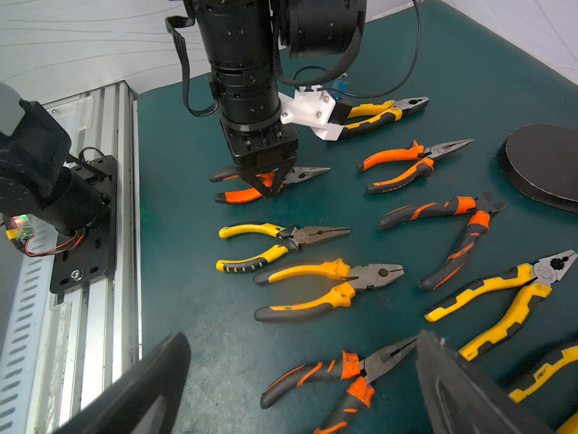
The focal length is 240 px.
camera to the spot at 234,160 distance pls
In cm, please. approximately 25.2 cm
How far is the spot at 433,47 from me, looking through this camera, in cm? approximately 50.3 cm
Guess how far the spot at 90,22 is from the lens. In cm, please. approximately 43.6 cm
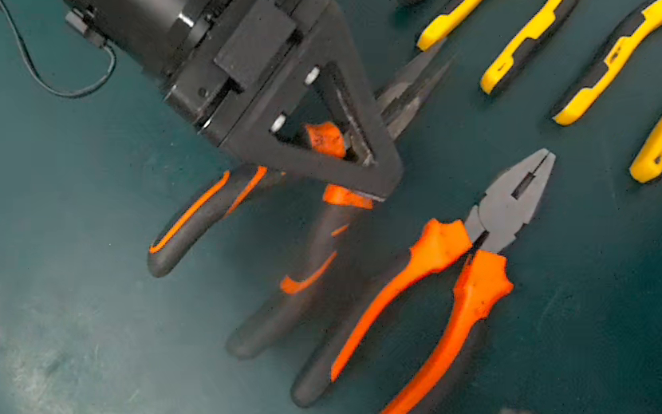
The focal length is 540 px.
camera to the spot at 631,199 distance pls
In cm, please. approximately 30.7 cm
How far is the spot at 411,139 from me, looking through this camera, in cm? approximately 30.6 cm
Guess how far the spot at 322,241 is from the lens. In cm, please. approximately 26.6 cm
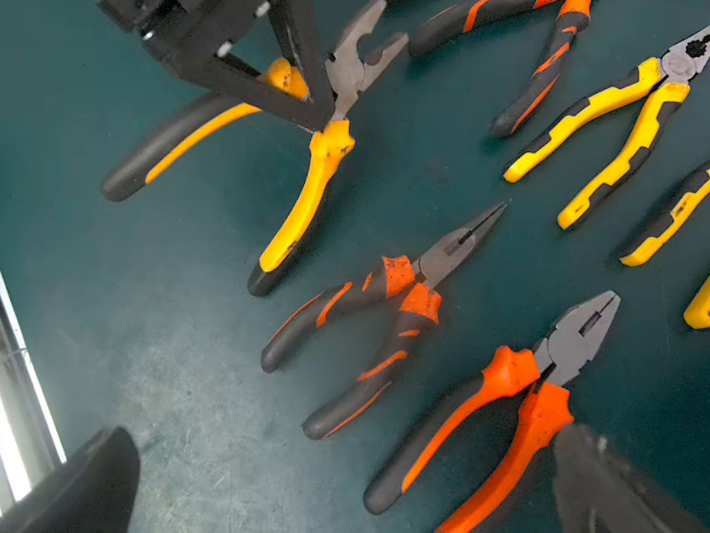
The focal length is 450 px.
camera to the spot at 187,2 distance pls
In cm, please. approximately 14.0 cm
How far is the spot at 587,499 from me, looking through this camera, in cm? approximately 9.1 cm
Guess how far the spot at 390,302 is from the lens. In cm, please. approximately 26.9 cm
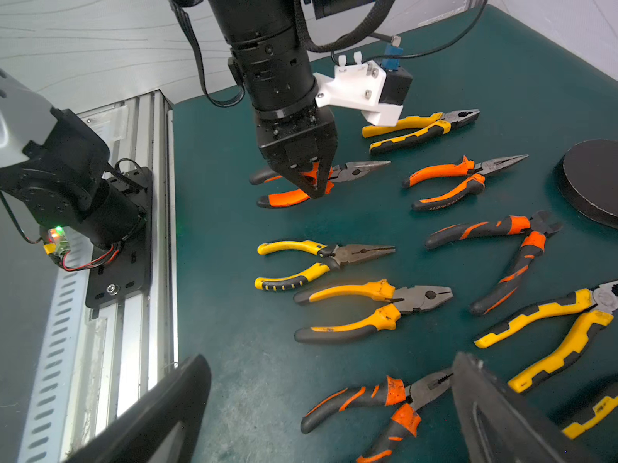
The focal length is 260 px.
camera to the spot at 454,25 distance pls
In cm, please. approximately 56.3 cm
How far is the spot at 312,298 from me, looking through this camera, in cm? approximately 29.4 cm
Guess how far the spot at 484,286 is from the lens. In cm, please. approximately 27.9 cm
